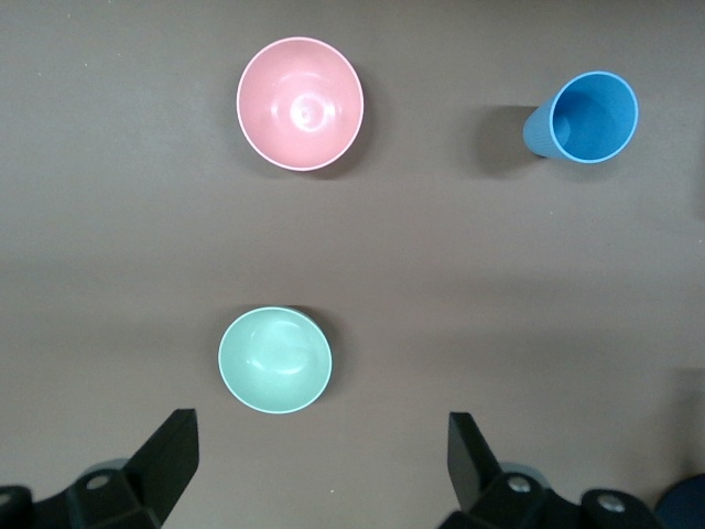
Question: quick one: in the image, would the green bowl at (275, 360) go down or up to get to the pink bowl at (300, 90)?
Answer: up

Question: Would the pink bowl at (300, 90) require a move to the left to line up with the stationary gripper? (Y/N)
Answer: N.

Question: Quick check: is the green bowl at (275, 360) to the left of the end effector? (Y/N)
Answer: Y.

